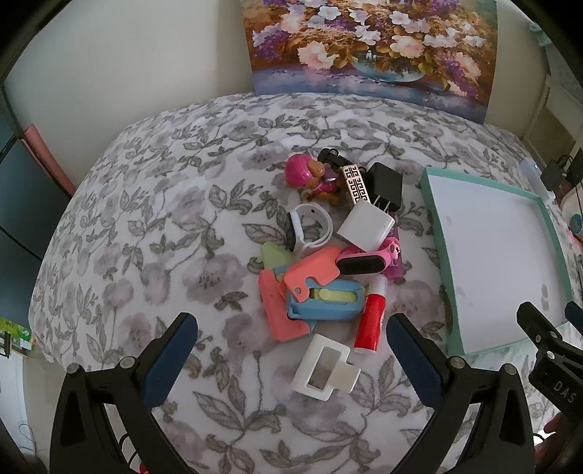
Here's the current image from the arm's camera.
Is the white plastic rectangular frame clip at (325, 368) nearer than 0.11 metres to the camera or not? nope
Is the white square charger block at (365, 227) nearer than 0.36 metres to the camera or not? yep
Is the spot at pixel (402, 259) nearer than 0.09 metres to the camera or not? nope
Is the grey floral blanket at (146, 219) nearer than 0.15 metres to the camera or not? nope
